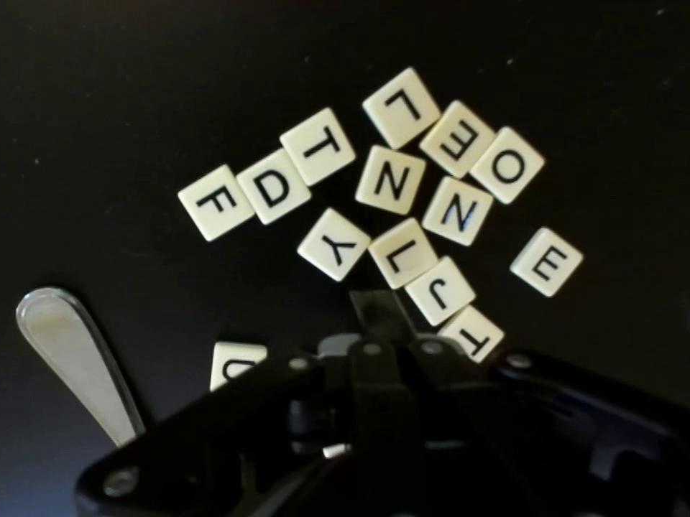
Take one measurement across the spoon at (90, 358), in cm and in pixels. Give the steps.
Actual size ≈ 2.1 cm
Endpoints: (63, 381), (107, 344)
Size in the image = √((107 - 63)² + (381 - 344)²) = 57 px
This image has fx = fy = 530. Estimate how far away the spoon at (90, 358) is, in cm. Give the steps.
Distance = focal length × actual size / size in the image = 530 × 2.1 / 57 = 19.5 cm
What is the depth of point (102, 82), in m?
0.162
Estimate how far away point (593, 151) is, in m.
0.178
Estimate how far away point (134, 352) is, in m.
0.185
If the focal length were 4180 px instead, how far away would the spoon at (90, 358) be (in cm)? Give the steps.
Distance = focal length × actual size / size in the image = 4180 × 2.1 / 57 = 154.0 cm
